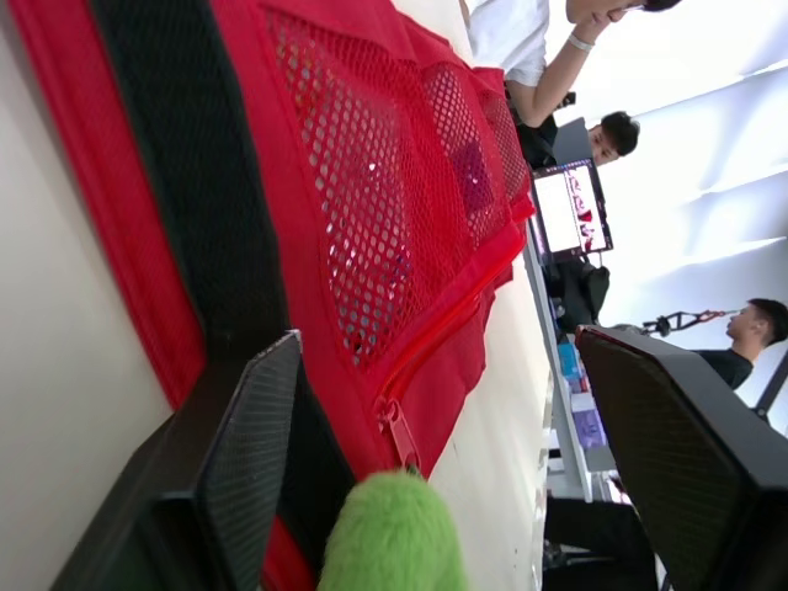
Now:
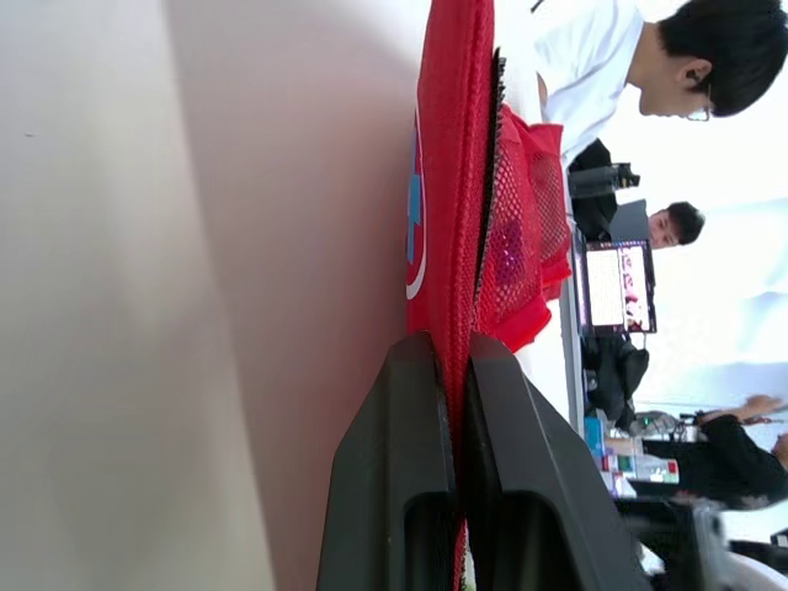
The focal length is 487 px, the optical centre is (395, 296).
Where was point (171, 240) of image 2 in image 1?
out of view
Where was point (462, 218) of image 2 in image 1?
moved
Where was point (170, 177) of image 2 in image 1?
out of view
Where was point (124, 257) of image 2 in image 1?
out of view
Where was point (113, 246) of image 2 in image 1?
out of view
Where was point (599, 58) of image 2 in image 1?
out of view
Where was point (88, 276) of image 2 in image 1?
out of view
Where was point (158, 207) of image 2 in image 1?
out of view
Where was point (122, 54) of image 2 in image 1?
out of view
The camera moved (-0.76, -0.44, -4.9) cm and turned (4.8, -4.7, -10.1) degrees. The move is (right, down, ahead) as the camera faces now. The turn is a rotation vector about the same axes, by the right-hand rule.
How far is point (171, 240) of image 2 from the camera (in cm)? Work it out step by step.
Match in image 1: out of view, so can't triangulate
Estimated depth ≈ 10.1 cm
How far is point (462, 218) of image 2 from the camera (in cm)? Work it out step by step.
Match in image 1: it moved, so can't triangulate
Estimated depth ≈ 7.4 cm
